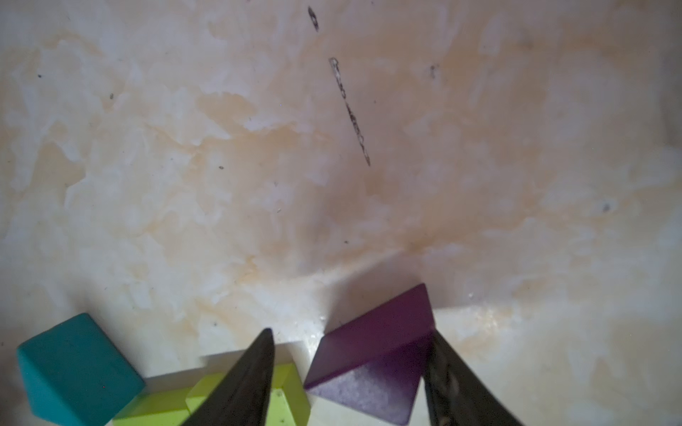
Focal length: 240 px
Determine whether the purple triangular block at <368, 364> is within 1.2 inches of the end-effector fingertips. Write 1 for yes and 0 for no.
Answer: 1
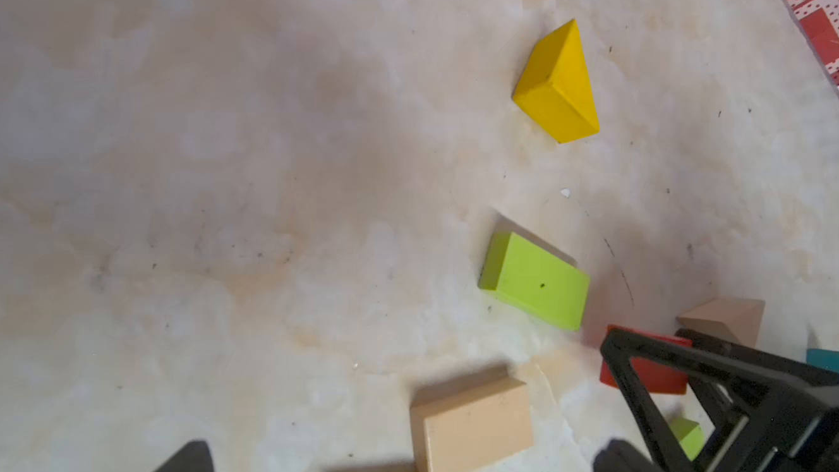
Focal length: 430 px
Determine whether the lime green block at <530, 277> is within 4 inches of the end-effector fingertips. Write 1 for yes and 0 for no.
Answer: 0
